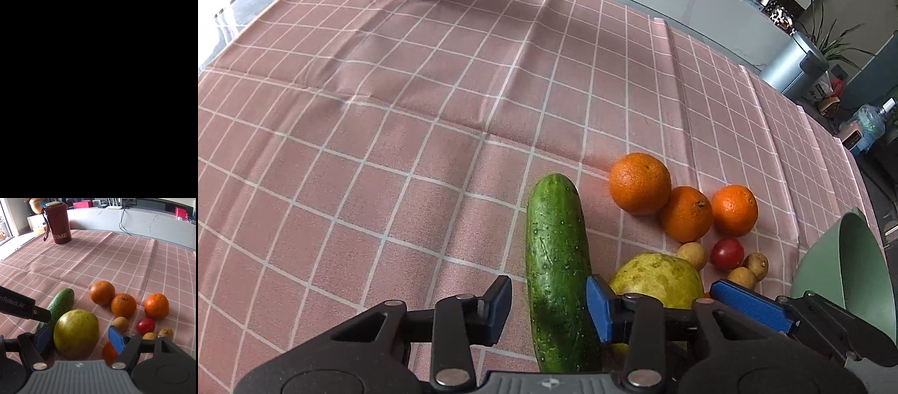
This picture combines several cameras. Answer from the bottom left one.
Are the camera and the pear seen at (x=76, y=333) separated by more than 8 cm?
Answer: yes
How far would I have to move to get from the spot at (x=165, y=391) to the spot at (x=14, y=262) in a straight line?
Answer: about 52.5 cm
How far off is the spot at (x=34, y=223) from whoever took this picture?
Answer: about 197.4 cm
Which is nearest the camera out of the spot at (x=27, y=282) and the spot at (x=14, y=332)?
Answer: the spot at (x=14, y=332)
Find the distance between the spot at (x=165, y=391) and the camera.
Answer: about 3.9 cm
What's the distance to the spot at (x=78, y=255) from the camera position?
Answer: about 39.1 cm
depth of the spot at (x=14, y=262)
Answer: about 41.1 cm
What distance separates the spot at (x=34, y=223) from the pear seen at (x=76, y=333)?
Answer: about 251.4 cm
